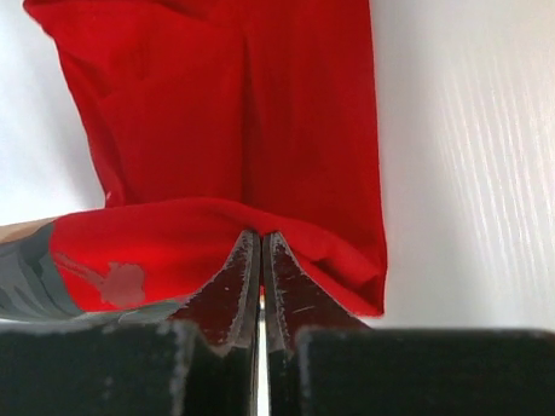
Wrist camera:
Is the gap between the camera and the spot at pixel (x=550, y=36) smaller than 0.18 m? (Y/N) N
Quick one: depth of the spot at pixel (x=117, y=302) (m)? Somewhere near 0.191 m.
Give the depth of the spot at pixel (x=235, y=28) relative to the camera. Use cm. It's 31.0 cm away.
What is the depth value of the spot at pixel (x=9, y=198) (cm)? The camera is 49.1 cm from the spot at pixel (x=9, y=198).
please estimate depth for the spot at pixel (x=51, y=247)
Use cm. The depth is 19.7 cm.
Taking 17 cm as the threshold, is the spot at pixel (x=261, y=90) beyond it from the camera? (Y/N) Y
